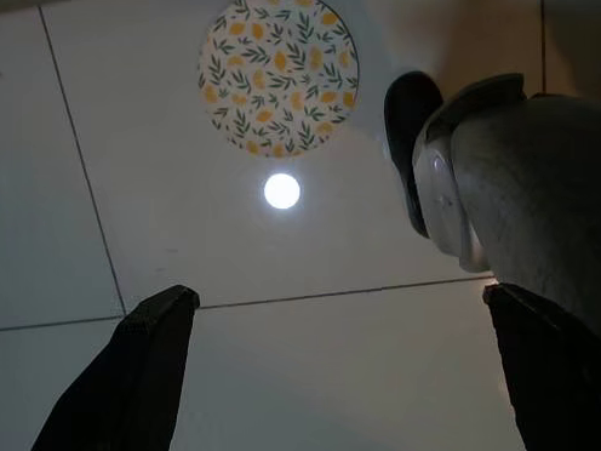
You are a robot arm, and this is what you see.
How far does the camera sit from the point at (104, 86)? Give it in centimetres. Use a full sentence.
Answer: The z-distance from the camera to the point at (104, 86) is 63.2 centimetres.
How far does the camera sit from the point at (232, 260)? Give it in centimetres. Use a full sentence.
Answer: The z-distance from the camera to the point at (232, 260) is 67.7 centimetres.
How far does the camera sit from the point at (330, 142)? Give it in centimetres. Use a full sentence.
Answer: The z-distance from the camera to the point at (330, 142) is 62.4 centimetres.
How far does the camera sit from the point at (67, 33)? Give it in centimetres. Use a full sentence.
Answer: The z-distance from the camera to the point at (67, 33) is 62.0 centimetres.
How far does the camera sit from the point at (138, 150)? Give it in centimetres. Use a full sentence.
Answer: The z-distance from the camera to the point at (138, 150) is 65.0 centimetres.
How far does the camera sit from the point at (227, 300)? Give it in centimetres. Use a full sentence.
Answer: The z-distance from the camera to the point at (227, 300) is 69.3 centimetres.
